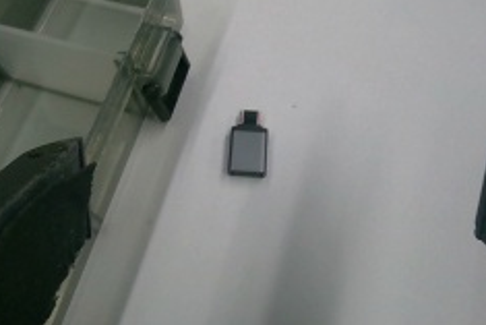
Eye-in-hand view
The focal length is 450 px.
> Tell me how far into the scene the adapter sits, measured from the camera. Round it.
17 centimetres.
